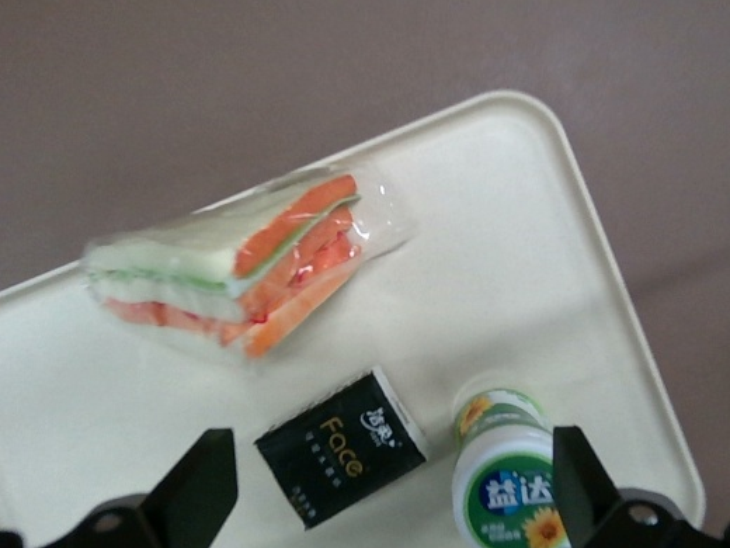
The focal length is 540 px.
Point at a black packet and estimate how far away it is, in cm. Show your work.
Pixel: (341, 447)
Edges: (280, 487), (404, 413)
Span in the image = sqrt((404 - 280)**2 + (487 - 413)**2) = 144 px
Physical span ~ 7.4 cm
Distance from the camera = focal length * physical span / span in the image = 540 * 7.4 / 144 = 27.8 cm
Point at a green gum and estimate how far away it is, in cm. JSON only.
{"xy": [508, 486], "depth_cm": 21.4}
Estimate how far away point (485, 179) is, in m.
0.295
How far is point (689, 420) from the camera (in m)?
0.295
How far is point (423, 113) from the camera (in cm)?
29.8
